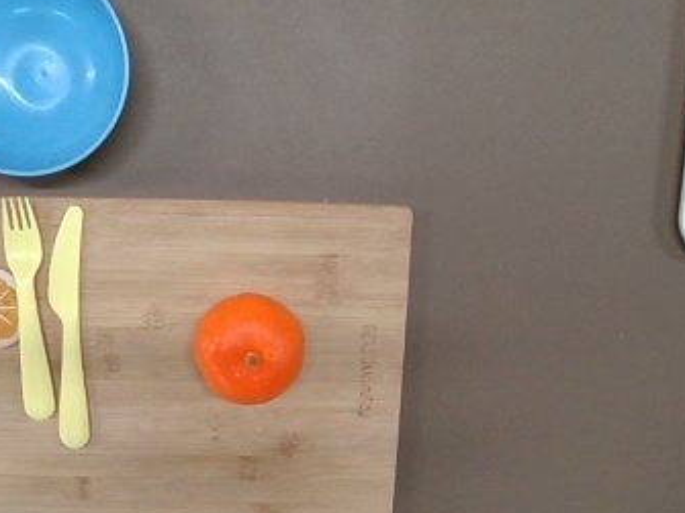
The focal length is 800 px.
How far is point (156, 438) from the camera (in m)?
0.583
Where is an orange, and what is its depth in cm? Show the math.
Location: (248, 348)
Edge pixels: (249, 293), (249, 403)
Size in the image = 403 - 293 = 110 px
Actual size ≈ 7.4 cm
Depth = focal length × actual size / size in the image = 800 × 7.4 / 110 = 53.8 cm
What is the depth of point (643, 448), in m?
0.603
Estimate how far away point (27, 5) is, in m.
0.516
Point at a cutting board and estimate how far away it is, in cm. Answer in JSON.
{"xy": [176, 454], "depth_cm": 58.5}
